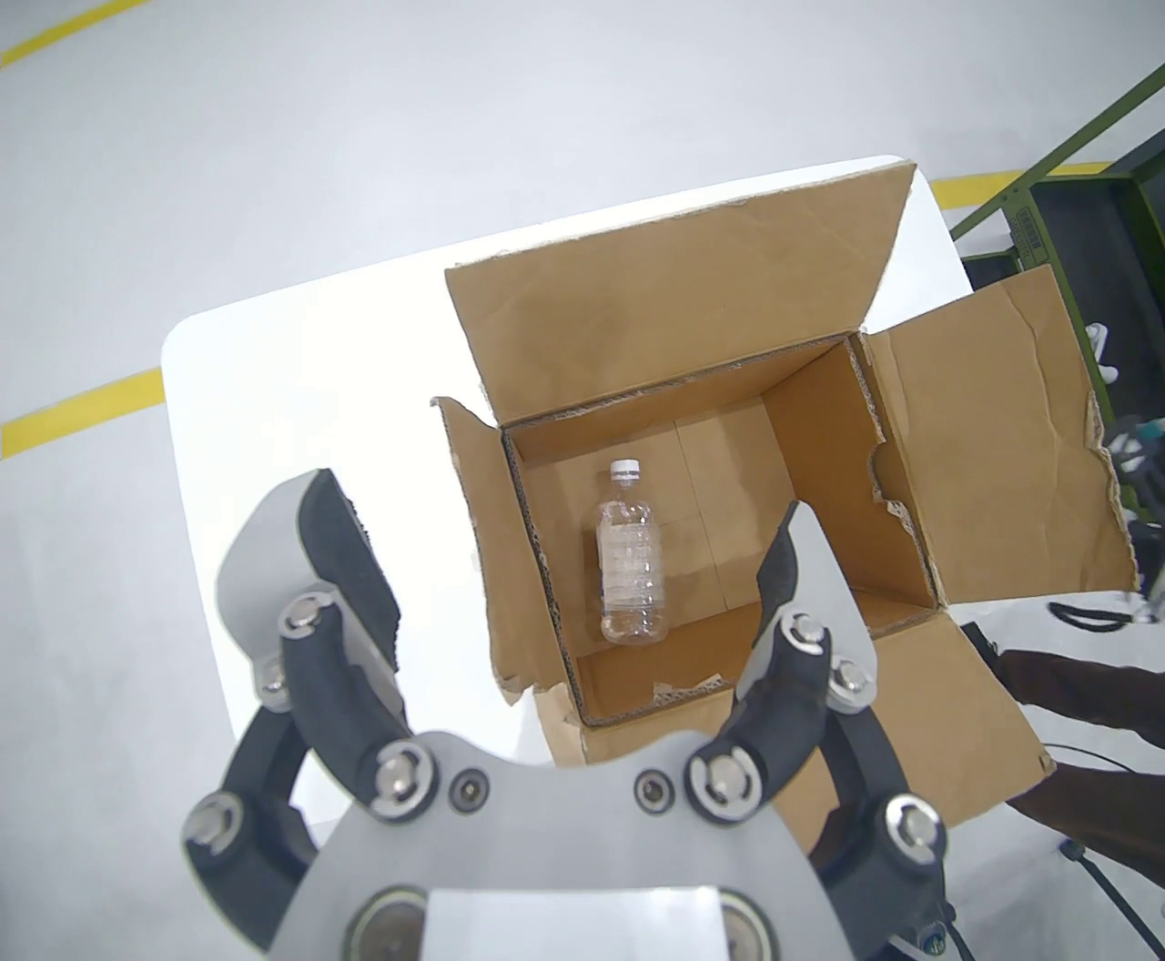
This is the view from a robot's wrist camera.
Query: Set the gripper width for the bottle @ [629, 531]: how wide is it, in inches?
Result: Around 2.4 in across.
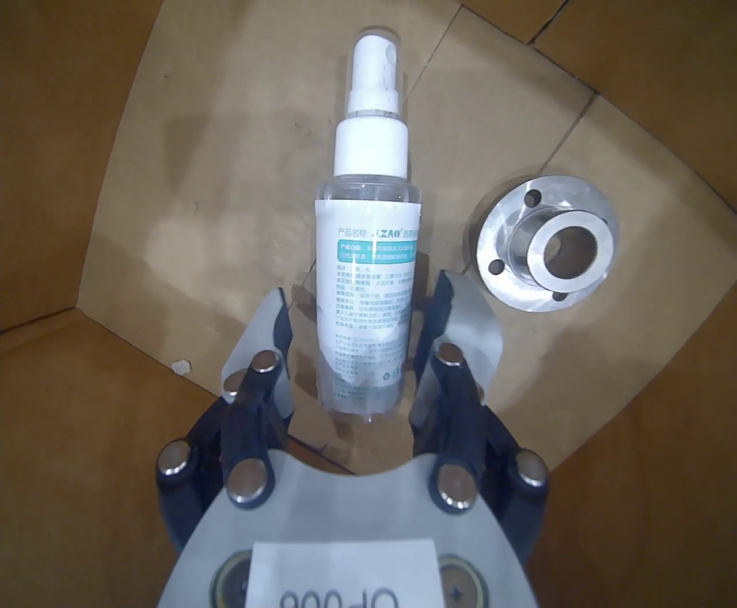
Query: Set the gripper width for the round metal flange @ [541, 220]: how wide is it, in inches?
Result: Around 2.3 in across.
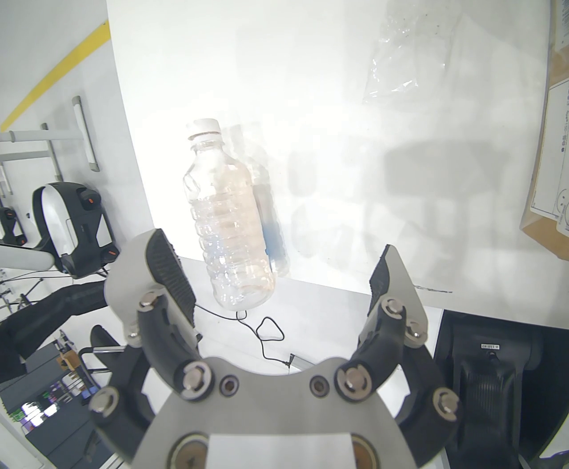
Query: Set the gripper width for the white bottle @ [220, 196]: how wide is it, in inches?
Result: Around 2.4 in across.
